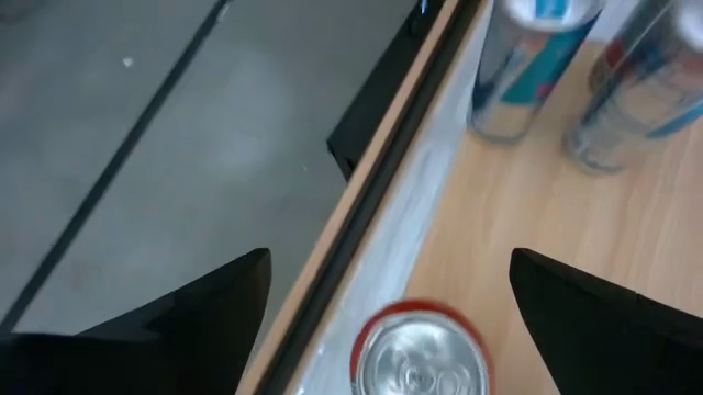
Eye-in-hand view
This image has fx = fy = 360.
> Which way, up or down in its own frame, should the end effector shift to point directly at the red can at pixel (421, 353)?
down
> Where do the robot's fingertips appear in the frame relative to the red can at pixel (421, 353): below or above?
above
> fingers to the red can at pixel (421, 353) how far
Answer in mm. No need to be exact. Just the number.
56
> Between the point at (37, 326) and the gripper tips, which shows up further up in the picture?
the gripper tips
